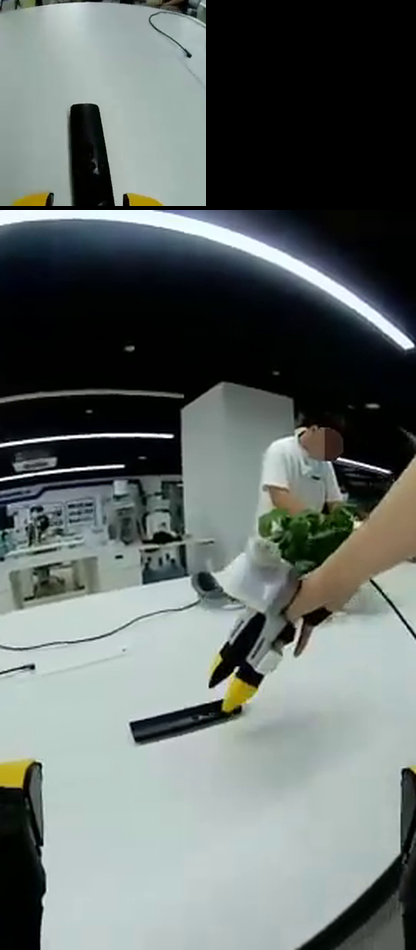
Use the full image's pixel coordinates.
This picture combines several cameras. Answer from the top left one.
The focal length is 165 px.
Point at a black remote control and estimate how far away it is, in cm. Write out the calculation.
Position in the image: (92, 168)
Edge pixels: (71, 171), (108, 165)
Apparent size = sqrt((108 - 71)**2 + (171 - 165)**2) = 37 px
Real size ~ 3.9 cm
Depth = focal length * real size / apparent size = 165 * 3.9 / 37 = 17.4 cm
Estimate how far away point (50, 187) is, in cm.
16.3
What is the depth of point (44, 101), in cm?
23.8
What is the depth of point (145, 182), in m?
0.169
